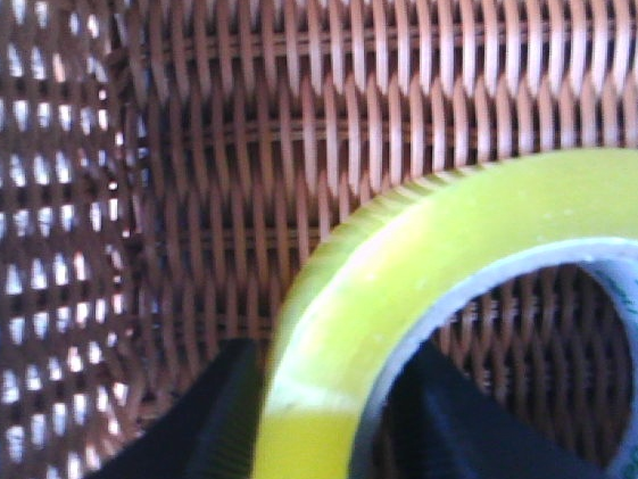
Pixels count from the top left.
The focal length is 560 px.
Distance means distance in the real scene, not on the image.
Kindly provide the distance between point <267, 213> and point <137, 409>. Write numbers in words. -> six centimetres
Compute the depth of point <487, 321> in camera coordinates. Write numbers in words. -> fifteen centimetres
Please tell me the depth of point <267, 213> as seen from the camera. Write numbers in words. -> fifteen centimetres
